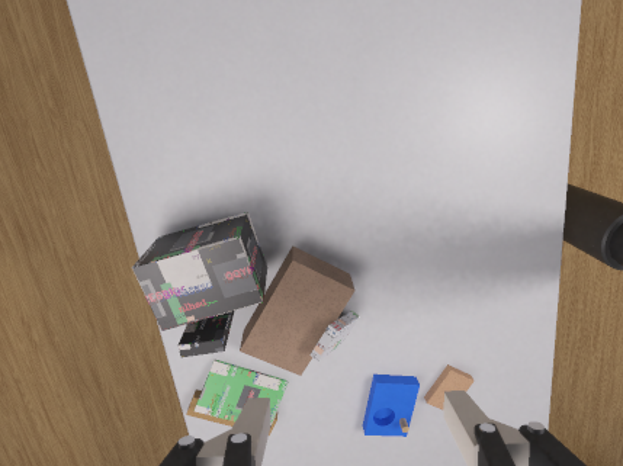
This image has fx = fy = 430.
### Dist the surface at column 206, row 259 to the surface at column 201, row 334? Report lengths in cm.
10.3 centimeters

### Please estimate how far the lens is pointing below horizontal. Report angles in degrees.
71°

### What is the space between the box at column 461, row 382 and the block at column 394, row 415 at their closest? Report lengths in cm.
2.0 centimeters

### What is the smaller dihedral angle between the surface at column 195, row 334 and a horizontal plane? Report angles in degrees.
90°

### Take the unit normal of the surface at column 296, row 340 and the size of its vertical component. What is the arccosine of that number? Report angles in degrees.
0°

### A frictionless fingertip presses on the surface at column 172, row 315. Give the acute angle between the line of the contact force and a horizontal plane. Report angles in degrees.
90°

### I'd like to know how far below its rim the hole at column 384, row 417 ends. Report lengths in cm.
1.5 centimeters

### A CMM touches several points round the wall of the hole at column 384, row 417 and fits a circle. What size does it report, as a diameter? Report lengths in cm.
3.3 centimeters

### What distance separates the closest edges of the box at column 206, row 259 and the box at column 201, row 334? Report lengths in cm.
2.3 centimeters

